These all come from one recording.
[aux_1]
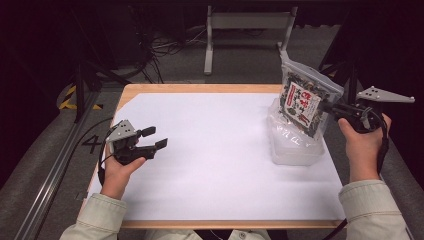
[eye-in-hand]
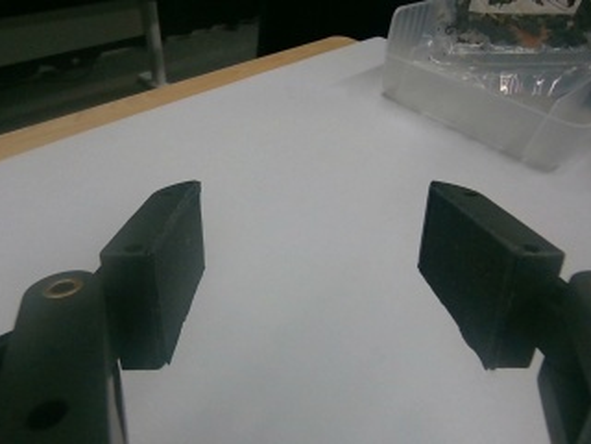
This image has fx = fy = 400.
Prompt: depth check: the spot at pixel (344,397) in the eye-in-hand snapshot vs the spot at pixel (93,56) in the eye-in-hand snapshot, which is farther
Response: spot at pixel (93,56) in the eye-in-hand snapshot

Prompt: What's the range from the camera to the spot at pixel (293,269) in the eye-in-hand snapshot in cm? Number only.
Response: 26.8

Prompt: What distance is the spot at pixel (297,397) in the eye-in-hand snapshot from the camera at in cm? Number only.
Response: 20.4

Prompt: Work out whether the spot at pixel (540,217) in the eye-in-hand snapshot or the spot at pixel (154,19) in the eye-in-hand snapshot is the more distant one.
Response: spot at pixel (154,19) in the eye-in-hand snapshot

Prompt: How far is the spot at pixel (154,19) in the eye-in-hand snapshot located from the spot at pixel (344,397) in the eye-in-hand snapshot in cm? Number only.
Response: 184.5

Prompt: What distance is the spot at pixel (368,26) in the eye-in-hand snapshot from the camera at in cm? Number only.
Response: 119.6

